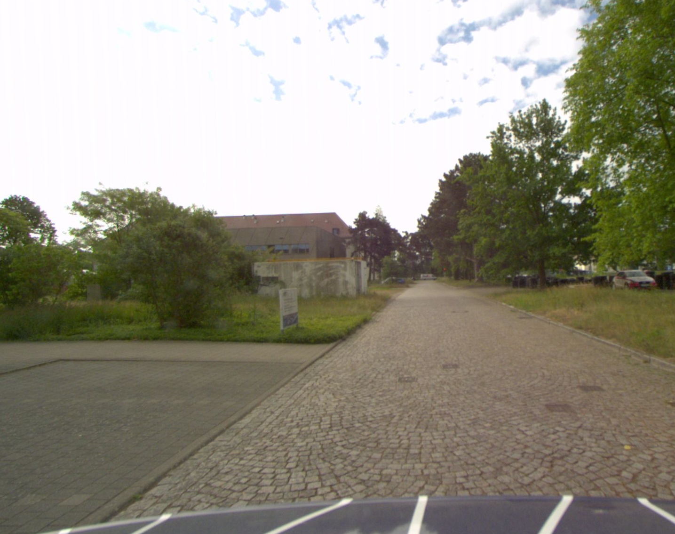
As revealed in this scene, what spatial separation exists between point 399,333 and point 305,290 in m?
13.6

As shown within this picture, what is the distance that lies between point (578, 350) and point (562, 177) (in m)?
16.5

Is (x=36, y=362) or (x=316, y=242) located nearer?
(x=36, y=362)

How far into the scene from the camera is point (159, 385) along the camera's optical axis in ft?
24.6

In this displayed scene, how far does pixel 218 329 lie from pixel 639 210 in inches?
440

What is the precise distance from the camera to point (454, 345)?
10.0m

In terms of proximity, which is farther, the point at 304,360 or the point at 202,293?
the point at 202,293

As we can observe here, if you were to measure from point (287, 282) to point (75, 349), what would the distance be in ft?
50.3

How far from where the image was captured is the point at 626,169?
35.9 ft

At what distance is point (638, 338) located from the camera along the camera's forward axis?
314 inches

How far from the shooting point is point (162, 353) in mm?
10294

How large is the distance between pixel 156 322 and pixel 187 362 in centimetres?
635

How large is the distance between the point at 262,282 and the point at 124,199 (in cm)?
904

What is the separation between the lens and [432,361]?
8.38m

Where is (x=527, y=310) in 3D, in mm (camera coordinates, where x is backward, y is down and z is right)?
(-16097, 1763, 7713)

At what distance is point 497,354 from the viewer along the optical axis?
8696 mm

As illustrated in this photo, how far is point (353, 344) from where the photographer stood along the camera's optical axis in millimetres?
11247

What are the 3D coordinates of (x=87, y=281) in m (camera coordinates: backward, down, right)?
(-28.39, 0.91, -13.95)

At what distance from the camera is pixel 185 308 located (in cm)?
1247

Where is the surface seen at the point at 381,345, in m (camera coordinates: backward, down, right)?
(-10.71, 1.98, 1.20)

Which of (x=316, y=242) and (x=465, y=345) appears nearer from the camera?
(x=465, y=345)

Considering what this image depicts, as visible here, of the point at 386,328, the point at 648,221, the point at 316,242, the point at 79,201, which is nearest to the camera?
the point at 648,221

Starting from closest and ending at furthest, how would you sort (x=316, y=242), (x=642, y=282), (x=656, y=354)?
(x=656, y=354) < (x=642, y=282) < (x=316, y=242)
